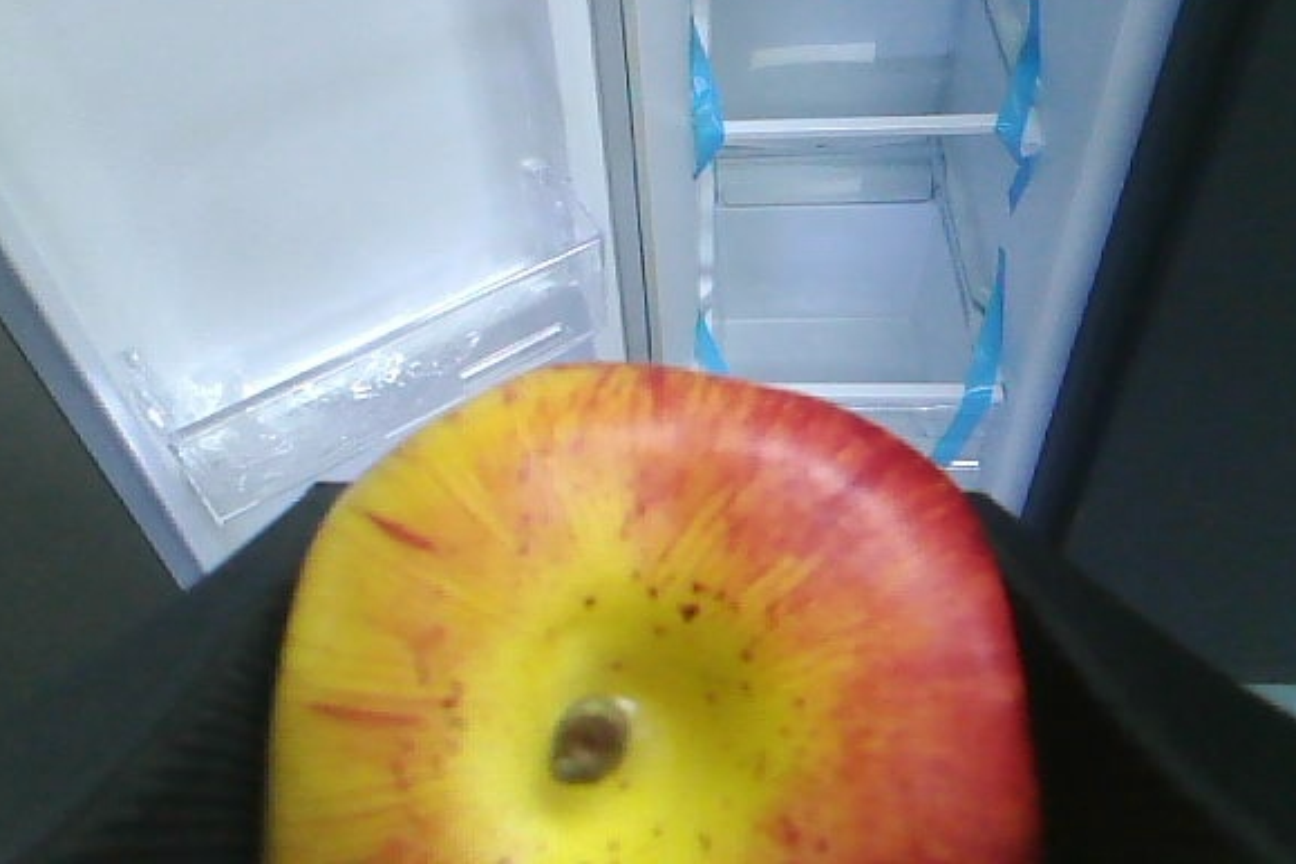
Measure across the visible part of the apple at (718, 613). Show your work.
Actual size: about 5.8 cm
Endpoints: (292, 613), (1008, 613)
Size in the image = 1008 - 292 = 716 px
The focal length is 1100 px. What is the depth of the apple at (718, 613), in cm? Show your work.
Distance = focal length * actual size / size in the image = 1100 * 5.8 / 716 = 8.9 cm
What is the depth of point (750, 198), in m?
1.38
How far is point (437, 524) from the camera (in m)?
0.09
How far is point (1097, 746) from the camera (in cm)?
7.8
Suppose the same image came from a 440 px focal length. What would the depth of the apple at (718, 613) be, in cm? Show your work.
Distance = focal length * actual size / size in the image = 440 * 5.8 / 716 = 3.6 cm
